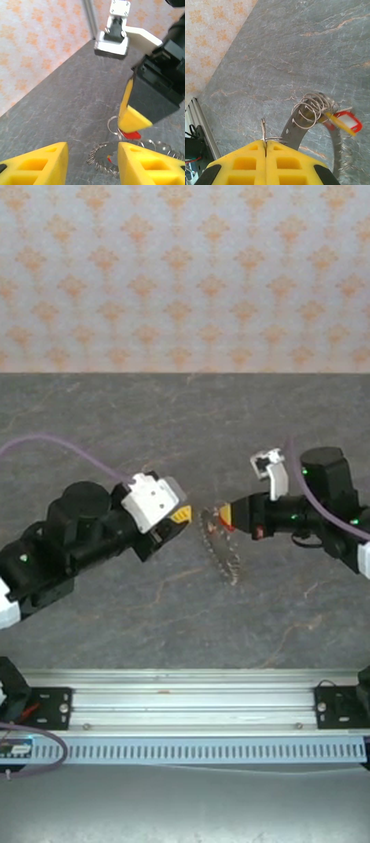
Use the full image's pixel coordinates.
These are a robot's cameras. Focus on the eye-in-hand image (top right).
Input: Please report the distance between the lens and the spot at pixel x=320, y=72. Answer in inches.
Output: 12.1 in.
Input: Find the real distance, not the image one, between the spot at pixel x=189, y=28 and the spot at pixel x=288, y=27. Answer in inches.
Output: The distance is about 16.7 in.
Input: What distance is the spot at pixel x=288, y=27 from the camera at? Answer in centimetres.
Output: It's 42.6 cm away.
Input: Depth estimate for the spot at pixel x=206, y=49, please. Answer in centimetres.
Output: Depth: 65.1 cm.
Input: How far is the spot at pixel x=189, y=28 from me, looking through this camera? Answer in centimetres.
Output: Roughly 58.0 cm.
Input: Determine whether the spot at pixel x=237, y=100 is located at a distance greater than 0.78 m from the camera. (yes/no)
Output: No
